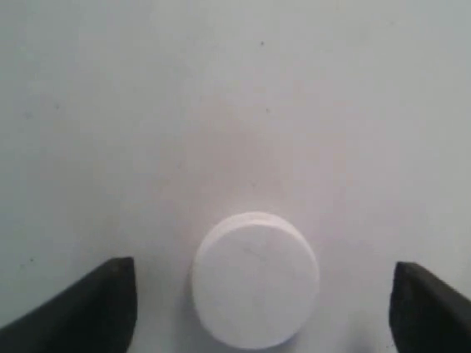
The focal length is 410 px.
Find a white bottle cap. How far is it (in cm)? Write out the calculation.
Position in the image: (255, 282)
Opposite edges: (255, 211), (255, 349)
Apparent span = 349 - 211 = 138 px
Physical span ≈ 4.1 cm
Depth = focal length × physical span / apparent span = 410 × 4.1 / 138 = 12.2 cm
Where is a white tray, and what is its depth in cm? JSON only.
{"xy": [250, 100], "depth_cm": 12.8}
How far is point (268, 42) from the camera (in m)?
0.127
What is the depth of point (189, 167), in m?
0.127
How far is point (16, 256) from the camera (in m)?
0.123
